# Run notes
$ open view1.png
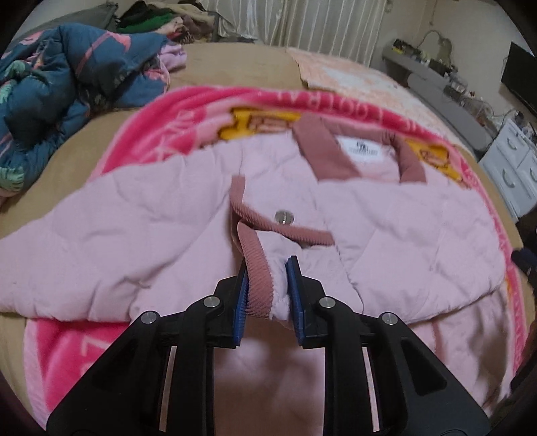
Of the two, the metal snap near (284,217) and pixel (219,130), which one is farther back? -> pixel (219,130)
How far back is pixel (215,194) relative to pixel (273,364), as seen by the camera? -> 82mm
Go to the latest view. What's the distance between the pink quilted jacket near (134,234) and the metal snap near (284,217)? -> 132mm
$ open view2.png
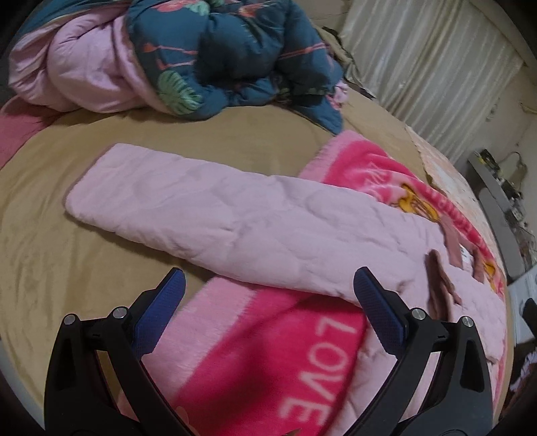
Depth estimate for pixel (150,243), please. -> 176mm
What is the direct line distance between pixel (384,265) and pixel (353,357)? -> 113mm
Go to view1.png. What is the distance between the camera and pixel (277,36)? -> 1620mm
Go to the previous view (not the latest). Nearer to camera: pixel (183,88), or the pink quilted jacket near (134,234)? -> the pink quilted jacket near (134,234)
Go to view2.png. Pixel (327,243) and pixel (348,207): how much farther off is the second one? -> 56mm
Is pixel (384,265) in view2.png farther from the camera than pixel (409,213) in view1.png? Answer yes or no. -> yes
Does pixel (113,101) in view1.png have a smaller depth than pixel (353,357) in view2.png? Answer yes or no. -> no
